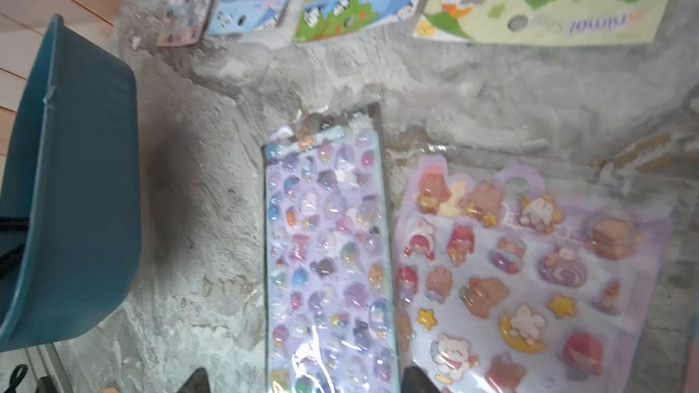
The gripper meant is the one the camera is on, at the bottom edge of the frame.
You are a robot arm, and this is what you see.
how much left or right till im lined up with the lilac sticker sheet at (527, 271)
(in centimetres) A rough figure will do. right: 9cm
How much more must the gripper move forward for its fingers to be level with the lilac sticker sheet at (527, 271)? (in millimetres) 45mm
